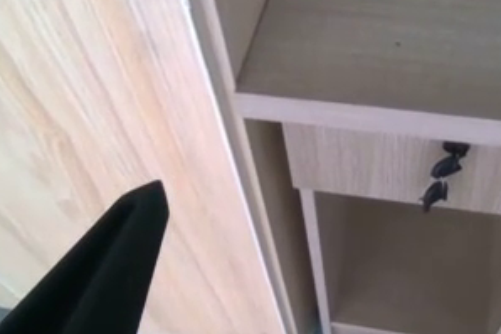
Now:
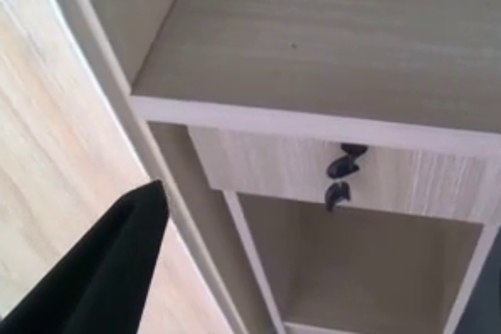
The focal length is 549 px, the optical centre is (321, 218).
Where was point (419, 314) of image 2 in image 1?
[471, 315]
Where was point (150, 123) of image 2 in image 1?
[246, 120]
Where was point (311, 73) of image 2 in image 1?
[418, 71]
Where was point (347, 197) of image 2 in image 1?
[444, 196]
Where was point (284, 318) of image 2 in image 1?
[332, 318]
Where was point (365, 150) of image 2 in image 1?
[468, 148]
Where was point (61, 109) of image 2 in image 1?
[162, 107]
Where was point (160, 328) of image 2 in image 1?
[211, 327]
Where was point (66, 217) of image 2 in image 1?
hidden
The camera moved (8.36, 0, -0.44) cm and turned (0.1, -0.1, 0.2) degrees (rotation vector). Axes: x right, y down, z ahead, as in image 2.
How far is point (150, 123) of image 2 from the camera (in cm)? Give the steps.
In image 1: (246, 120)
Lens distortion: small
Without the rotation = (246, 120) rotated by (-0.1, 0.1, -0.2) degrees = (247, 121)
Disparity in x = 247 - 150 = 97 px
Pixels from centre = 247 - 321 = -74 px
Depth = (focal length * move right - pixels from centre * move ahead) / disparity = (549 * 8.36 - (-74) * (-0.44)) / 97 = (4589.64 - 32.56) / 97 = 4557.08 / 97 = 47.0 cm
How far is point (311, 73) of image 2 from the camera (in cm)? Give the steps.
In image 1: (418, 71)
Lens distortion: small
Without the rotation = (418, 71) rotated by (-0.1, 0.1, -0.2) degrees = (418, 72)
Disparity in x = 418 - 311 = 107 px
Pixels from centre = 418 - 321 = 97 px
Depth = (focal length * move right - pixels from centre * move ahead) / disparity = (549 * 8.36 - 97 * (-0.44)) / 107 = (4589.64 - (-42.68)) / 107 = 4632.32 / 107 = 43.3 cm
